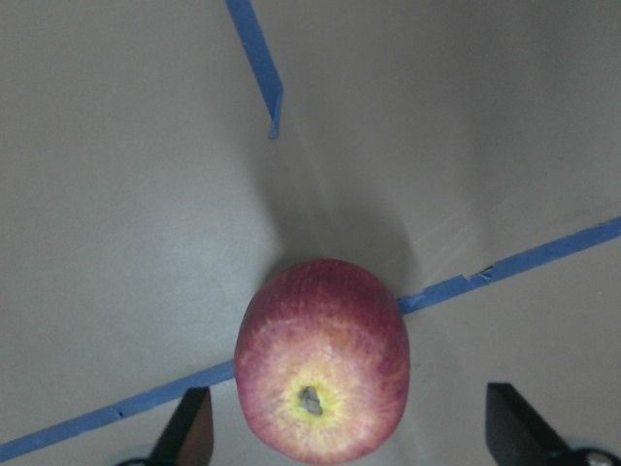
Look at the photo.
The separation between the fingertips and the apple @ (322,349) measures 1.9 centimeters.
